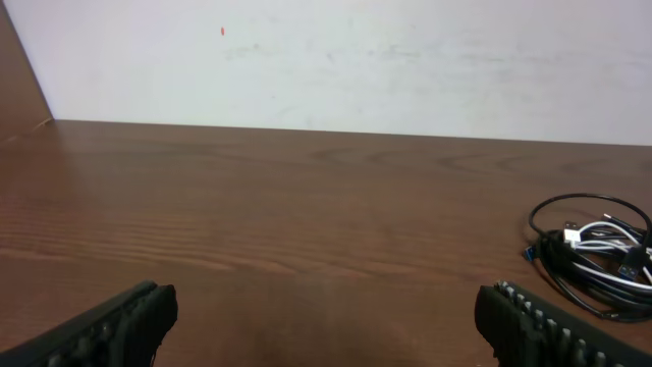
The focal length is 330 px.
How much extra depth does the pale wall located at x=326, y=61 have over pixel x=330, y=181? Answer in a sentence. The pale wall located at x=326, y=61 sits 9.1 cm further back.
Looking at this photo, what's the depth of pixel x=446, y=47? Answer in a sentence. I'd say 53.5 cm.
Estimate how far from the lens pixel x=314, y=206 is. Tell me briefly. Roughly 41.3 cm from the viewpoint.
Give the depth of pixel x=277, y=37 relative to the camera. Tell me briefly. Approximately 53.9 cm.
